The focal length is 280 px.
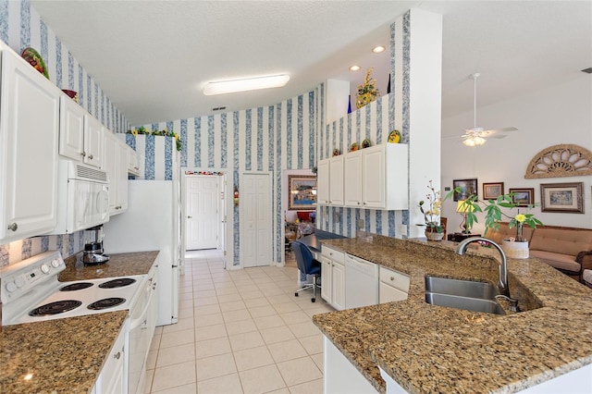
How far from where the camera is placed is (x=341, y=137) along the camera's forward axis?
4406 mm

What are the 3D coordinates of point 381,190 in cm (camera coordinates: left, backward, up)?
(-93, -305, 7)

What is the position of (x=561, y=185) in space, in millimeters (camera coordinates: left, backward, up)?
(-4689, -4973, 205)

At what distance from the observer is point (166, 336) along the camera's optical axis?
305 cm

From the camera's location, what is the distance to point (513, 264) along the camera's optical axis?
2.03 m

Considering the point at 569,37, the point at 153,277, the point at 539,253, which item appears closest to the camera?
the point at 153,277

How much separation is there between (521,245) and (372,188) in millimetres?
1424

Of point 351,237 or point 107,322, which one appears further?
point 351,237

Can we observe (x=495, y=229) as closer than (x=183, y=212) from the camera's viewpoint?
Yes

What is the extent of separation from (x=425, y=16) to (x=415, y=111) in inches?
39.5

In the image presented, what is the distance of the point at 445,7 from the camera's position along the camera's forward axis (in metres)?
2.88

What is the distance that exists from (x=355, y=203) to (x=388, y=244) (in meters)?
0.63

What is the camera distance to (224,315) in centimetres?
358

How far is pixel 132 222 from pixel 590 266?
6340 mm

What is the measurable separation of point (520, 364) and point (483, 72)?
4956 millimetres

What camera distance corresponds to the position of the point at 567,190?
4910mm

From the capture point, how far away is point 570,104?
492cm

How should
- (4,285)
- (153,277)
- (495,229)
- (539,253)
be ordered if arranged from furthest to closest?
(539,253) → (153,277) → (495,229) → (4,285)

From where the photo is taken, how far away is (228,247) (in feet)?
19.2

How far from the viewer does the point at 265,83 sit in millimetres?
4180

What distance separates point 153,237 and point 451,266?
3.10 m

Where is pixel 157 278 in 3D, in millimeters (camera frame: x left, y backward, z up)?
(1559, -3168, -923)

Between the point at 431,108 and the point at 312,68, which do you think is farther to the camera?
the point at 312,68
